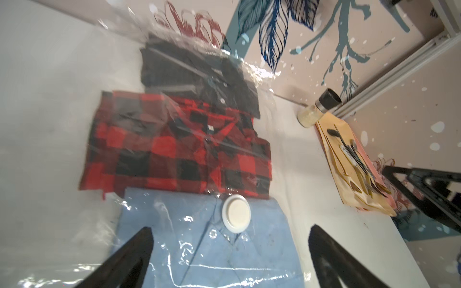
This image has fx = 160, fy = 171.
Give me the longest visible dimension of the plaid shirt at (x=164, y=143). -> ~32.0 centimeters.
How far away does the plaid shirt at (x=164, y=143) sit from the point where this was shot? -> ~25.9 centimeters.
